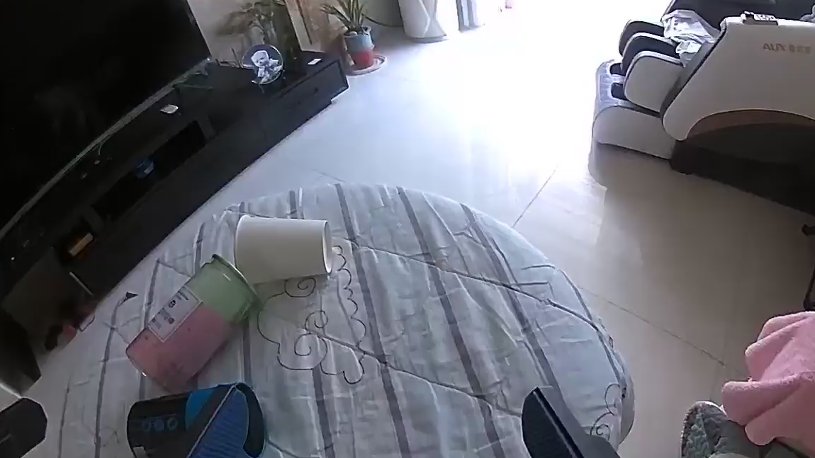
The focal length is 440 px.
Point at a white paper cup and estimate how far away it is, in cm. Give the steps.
Pixel: (270, 247)
Opposite edges: (234, 249), (330, 249)
Apparent size = 330 − 234 = 96 px
Real size ≈ 9.3 cm
Distance = focal length × real size / apparent size = 440 × 9.3 / 96 = 42.6 cm
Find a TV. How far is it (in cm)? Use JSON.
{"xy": [65, 49], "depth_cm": 115.2}
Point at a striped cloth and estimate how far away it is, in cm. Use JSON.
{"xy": [392, 371], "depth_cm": 36.3}
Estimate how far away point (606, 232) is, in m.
1.276
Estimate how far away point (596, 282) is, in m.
1.177
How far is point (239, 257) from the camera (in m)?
0.404
